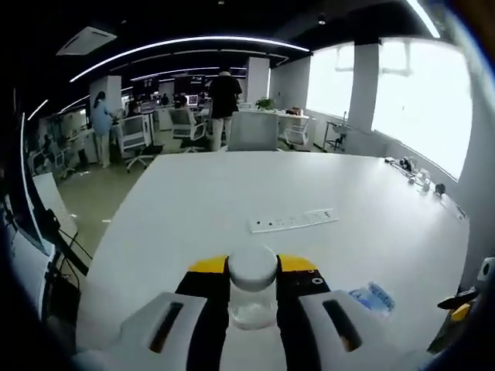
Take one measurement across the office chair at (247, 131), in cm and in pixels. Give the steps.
Real span ≈ 45.1 cm
Opposite edges: (230, 131), (277, 131)
Span in pixels = 277 - 230 = 47 px
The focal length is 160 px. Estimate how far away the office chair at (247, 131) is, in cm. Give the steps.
Distance from the camera = focal length · real span / span in pixels = 160 · 45.1 / 47 = 153.5 cm
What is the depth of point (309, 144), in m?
3.278
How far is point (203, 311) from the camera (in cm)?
5.2
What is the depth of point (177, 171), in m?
0.688
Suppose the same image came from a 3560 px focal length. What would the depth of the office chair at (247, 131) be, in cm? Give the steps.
Distance from the camera = focal length · real span / span in pixels = 3560 · 45.1 / 47 = 3416.1 cm
